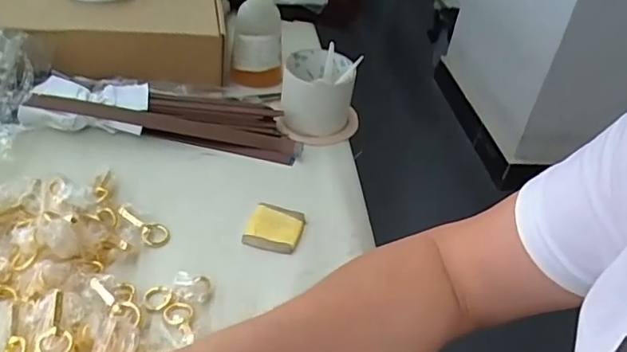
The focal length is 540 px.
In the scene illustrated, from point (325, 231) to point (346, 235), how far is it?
21 mm

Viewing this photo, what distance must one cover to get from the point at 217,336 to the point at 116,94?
357mm

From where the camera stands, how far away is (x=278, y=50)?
667 millimetres

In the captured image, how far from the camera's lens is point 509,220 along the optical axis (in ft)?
1.151

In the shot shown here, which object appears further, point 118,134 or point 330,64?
point 330,64

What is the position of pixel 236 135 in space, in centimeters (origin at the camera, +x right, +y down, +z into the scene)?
(-8.2, -4.3, 57.6)

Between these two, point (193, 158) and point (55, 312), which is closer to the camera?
point (55, 312)

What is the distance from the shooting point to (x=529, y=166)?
1955 millimetres

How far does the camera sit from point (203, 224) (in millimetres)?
567

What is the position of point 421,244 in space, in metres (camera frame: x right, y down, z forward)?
(0.079, 0.051, 0.394)

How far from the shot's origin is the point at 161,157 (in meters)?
0.572

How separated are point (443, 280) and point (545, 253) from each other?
0.269 feet

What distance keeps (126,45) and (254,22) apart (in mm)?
180

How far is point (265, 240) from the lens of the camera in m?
0.467

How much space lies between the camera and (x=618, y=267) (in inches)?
10.54

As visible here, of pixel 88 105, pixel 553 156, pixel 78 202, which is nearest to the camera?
pixel 78 202

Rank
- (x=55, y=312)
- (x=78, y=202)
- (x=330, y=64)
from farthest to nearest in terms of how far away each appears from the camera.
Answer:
1. (x=330, y=64)
2. (x=78, y=202)
3. (x=55, y=312)

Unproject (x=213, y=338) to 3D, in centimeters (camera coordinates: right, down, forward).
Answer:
(-5.6, 9.0, 30.0)

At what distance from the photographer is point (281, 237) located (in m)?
0.472

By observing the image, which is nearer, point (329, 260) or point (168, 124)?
point (329, 260)

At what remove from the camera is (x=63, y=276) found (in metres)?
0.380

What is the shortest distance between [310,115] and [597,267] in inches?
16.18

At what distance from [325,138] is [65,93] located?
278mm
